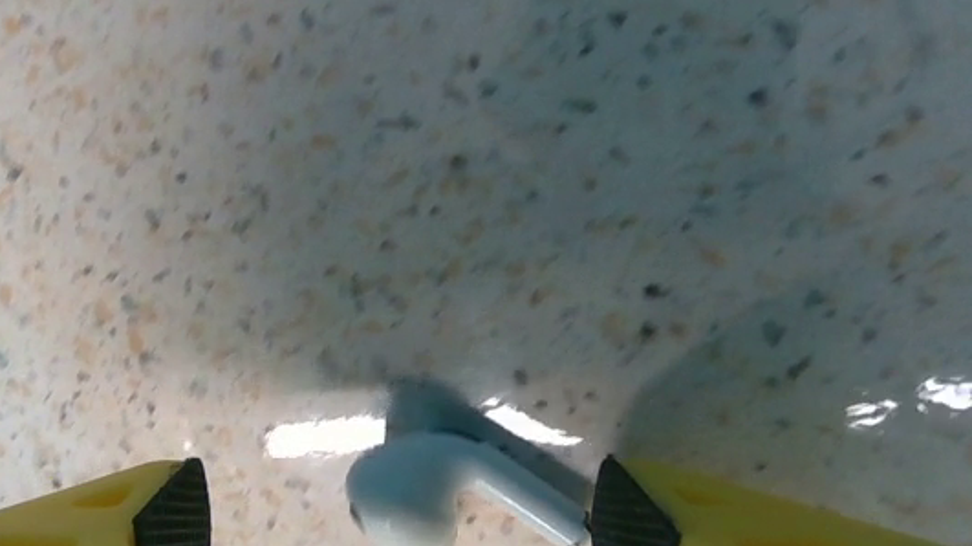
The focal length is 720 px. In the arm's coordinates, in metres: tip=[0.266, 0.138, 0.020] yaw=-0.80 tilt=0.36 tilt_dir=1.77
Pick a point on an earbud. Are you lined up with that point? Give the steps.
Earbud: pixel (405, 488)
Going straight down, the gripper lands at: (420, 456)
Offset right in the picture ≈ -0.001 m
Offset up in the picture ≈ -0.004 m
Picture right, in the arm's axes = (cos(yaw), sin(yaw)) = (cos(-0.80), sin(-0.80)) = (0.697, -0.717)
Picture up, in the arm's axes = (-sin(yaw), cos(yaw)) = (0.717, 0.697)
Move = offset right · picture right + offset up · picture up = -0.001 · (0.697, -0.717) + (-0.004) · (0.717, 0.697) = (-0.004, -0.002) m
Target = tip + move = (0.266, 0.138) + (-0.004, -0.002) = (0.262, 0.136) m
Distance to move = √((-0.004)² + (-0.002)²) = 0.004 m
Lined up (within 0.02 m)? 0.004 < 0.02, so yes
